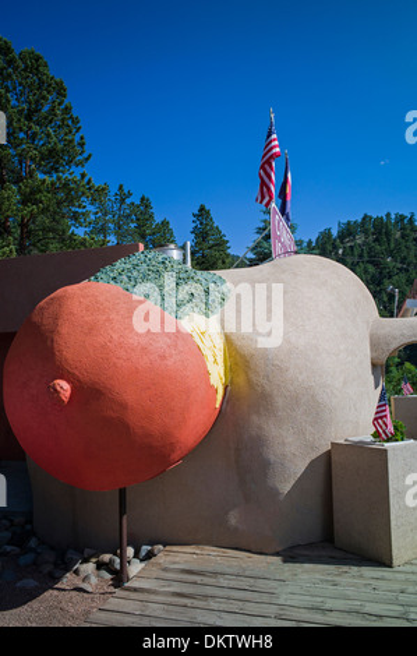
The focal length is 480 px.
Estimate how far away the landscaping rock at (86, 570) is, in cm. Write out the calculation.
Edge pixels: (74, 572), (95, 565)
Actual span ≈ 25.6 cm
Span in pixels = √((95 - 74)² + (572 - 565)²) = 22 px
Distance = focal length × actual span / span in pixels = 480 × 25.6 / 22 = 558.5 cm
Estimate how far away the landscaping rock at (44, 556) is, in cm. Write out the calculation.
Edge pixels: (36, 556), (56, 556)
Actual span ≈ 24.1 cm
Span in pixels = 56 - 36 = 20 px
Distance = focal length × actual span / span in pixels = 480 × 24.1 / 20 = 578.4 cm
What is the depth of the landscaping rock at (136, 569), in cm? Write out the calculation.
Edge pixels: (144, 562), (128, 579)
Actual span ≈ 25.8 cm
Span in pixels = √((144 - 128)² + (579 - 562)²) = 23 px
Distance = focal length × actual span / span in pixels = 480 × 25.8 / 23 = 538.4 cm
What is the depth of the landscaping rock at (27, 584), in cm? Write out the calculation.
Edge pixels: (16, 584), (38, 583)
Actual span ≈ 25.0 cm
Span in pixels = √((38 - 16)² + (584 - 583)²) = 22 px
Distance = focal length × actual span / span in pixels = 480 × 25.0 / 22 = 545.5 cm
